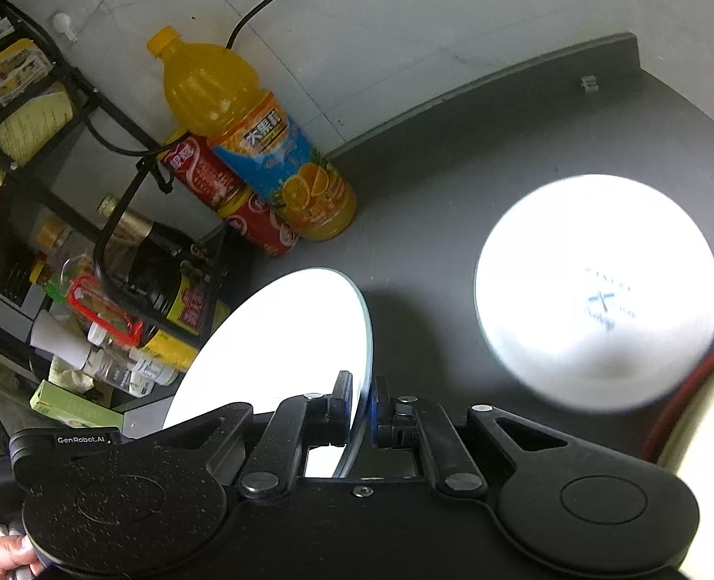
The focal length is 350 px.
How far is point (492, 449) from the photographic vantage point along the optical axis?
0.221 ft

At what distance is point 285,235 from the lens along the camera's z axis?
398 millimetres

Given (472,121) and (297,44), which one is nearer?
(297,44)

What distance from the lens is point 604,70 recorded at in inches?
10.42

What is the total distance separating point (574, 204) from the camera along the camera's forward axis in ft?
0.690

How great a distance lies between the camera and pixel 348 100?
336 mm

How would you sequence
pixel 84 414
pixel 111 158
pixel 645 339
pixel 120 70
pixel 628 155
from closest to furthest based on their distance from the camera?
pixel 645 339 < pixel 628 155 < pixel 120 70 < pixel 111 158 < pixel 84 414

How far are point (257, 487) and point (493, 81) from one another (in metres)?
0.398

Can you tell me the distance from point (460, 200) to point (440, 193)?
26mm

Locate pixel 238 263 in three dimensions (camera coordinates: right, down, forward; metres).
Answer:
(-0.151, -0.035, 0.419)

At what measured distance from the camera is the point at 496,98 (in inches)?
12.47

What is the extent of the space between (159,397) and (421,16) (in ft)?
1.857

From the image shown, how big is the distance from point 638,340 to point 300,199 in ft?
1.017

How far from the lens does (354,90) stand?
0.327 m

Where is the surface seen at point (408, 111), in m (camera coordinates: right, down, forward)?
(0.057, -0.200, 0.347)

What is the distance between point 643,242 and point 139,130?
493 millimetres

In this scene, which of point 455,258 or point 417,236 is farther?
point 417,236

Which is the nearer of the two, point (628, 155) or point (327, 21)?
point (628, 155)

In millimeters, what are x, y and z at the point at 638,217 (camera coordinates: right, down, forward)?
(198, -53, 179)

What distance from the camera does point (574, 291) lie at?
0.653ft

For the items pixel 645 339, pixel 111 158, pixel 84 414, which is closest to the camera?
pixel 645 339

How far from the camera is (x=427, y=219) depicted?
1.038ft

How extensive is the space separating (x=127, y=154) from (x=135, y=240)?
9.6 centimetres
